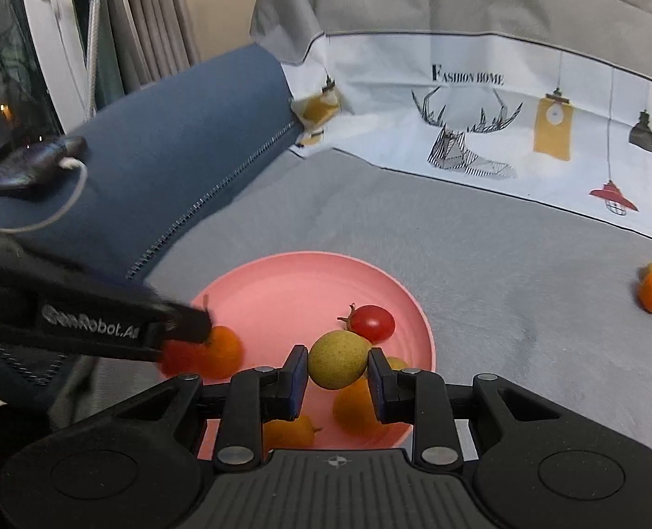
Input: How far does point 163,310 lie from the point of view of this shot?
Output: In this image, the depth of point 163,310 is roughly 109 mm.
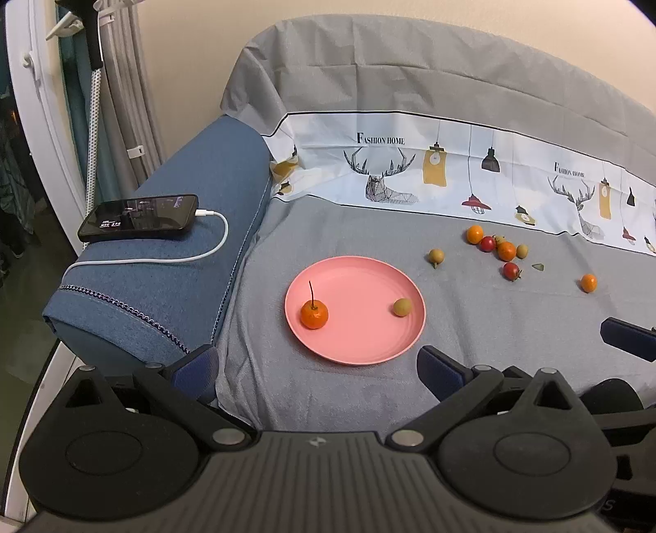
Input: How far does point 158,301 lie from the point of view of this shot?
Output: In this image, the depth of point 158,301 is roughly 279 mm.
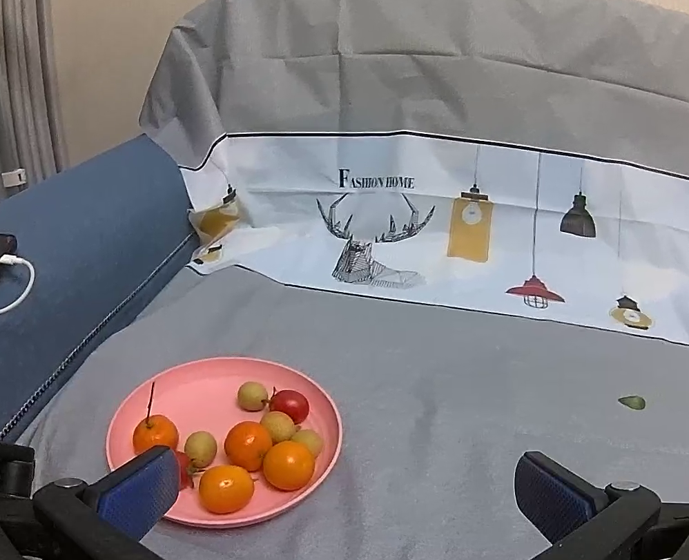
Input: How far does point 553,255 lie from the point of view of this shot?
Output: In this image, the depth of point 553,255 is roughly 724 mm.
